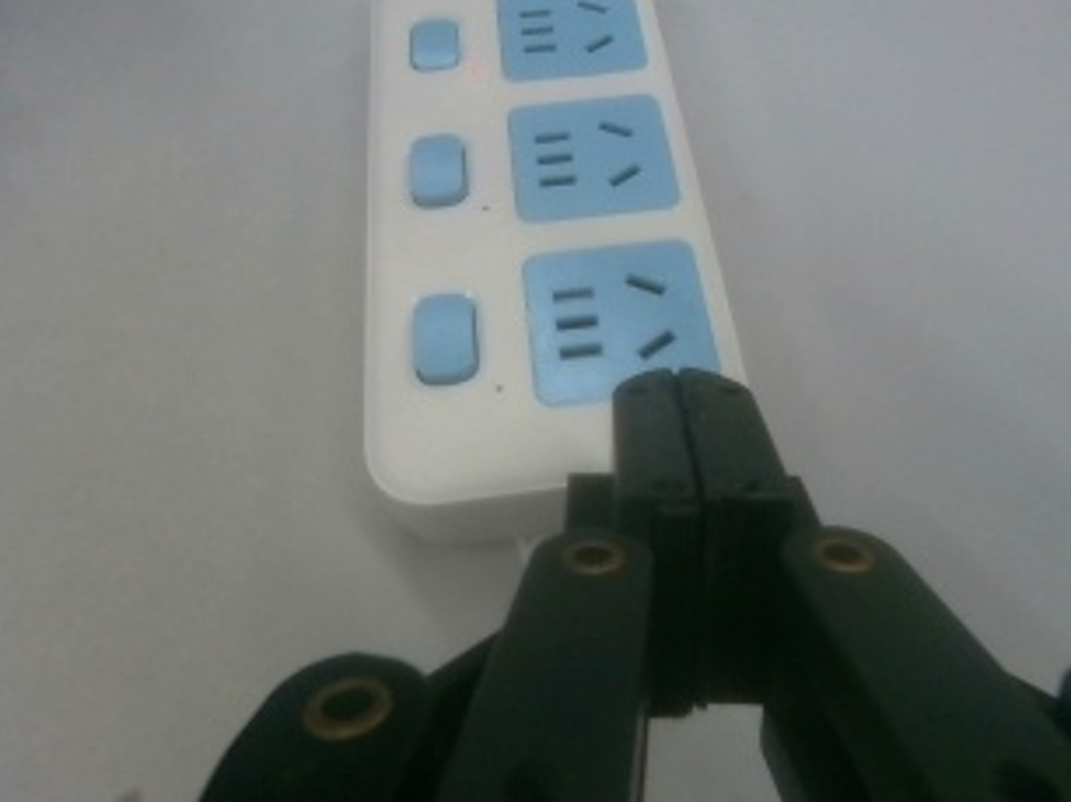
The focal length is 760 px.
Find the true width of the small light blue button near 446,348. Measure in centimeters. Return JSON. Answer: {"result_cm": 1.1}
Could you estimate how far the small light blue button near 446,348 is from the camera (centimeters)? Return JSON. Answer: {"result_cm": 14.2}
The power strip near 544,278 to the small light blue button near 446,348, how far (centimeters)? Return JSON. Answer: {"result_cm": 2.4}
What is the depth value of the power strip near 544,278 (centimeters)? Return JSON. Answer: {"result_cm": 15.1}
